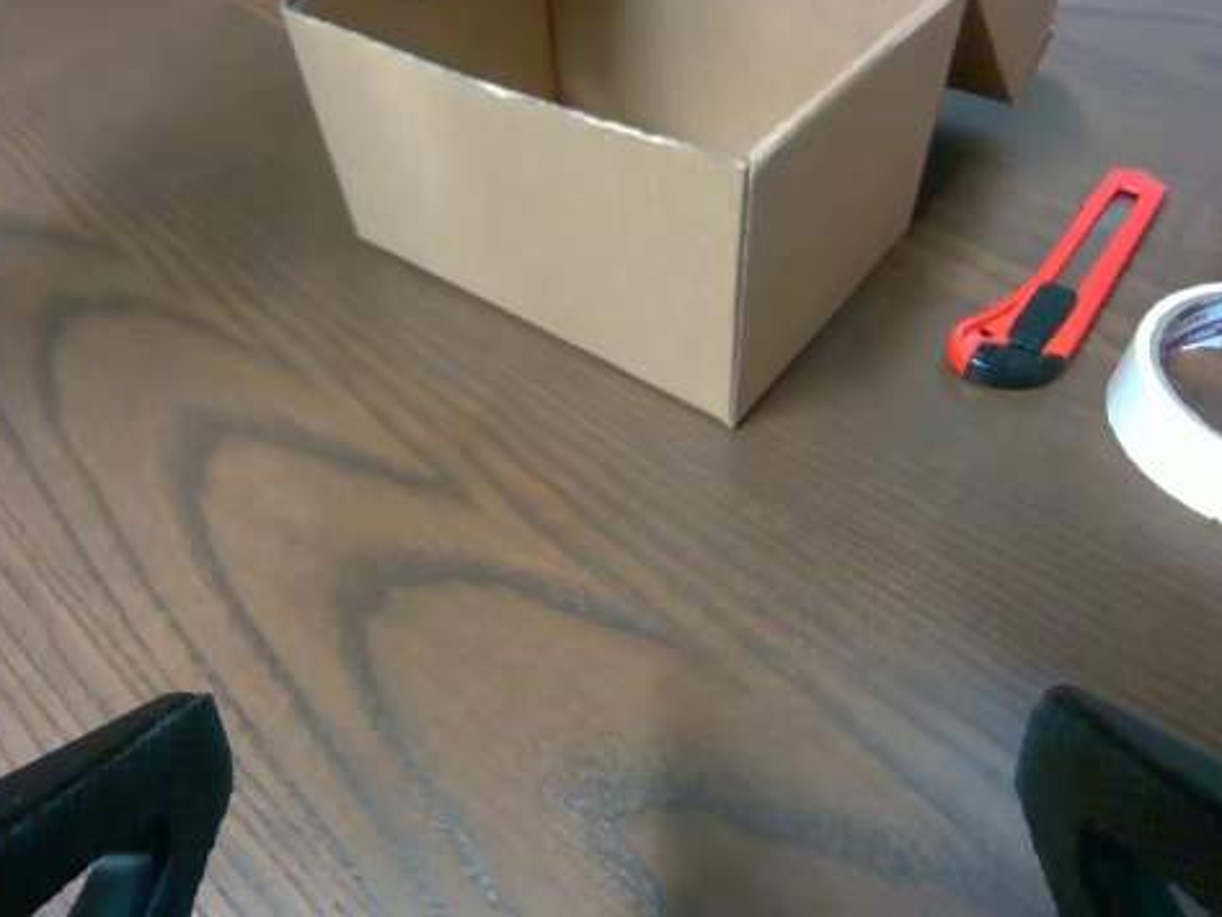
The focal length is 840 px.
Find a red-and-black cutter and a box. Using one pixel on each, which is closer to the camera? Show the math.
Red-and-black cutter: pixel (1014, 347), depth ≈ 28.4 cm
Box: pixel (629, 153), depth ≈ 22.3 cm
Comparison: 22.3 < 28.4
Answer: box
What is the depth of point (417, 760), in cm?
21.8
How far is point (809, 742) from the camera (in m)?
0.21
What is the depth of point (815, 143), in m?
0.23
